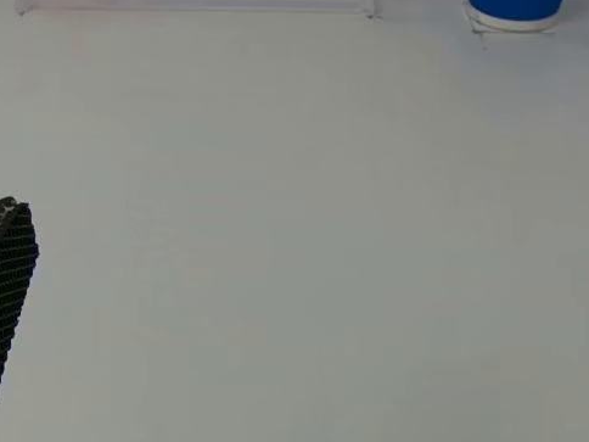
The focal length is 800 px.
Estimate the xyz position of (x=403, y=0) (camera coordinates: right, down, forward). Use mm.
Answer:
(74, -150, 549)

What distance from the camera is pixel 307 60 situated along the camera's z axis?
1.551 ft

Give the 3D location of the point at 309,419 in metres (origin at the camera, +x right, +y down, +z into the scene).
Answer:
(0.005, 0.067, 0.265)

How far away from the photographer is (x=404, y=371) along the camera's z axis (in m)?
0.283

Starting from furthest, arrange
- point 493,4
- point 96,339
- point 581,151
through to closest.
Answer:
point 493,4, point 581,151, point 96,339

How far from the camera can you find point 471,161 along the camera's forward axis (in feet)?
1.290

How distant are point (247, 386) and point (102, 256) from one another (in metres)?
0.094

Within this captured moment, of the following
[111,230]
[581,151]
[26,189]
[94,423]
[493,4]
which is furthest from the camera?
[493,4]

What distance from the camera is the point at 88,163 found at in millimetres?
383

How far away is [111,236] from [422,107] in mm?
188

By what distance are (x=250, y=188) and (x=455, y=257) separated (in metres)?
0.100

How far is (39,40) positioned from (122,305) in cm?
25.1

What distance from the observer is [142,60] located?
0.469 m

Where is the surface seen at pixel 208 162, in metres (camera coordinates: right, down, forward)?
(-0.042, -0.028, 0.386)

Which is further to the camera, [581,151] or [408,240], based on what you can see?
[581,151]

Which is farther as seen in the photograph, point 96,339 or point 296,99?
point 296,99

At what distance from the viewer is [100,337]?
11.50 inches

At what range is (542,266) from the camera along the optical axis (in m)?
0.332

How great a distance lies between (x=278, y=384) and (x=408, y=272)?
0.262 feet

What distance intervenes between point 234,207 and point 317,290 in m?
0.064

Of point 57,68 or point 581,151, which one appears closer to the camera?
point 581,151

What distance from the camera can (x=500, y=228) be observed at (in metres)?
0.351

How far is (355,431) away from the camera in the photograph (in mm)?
262
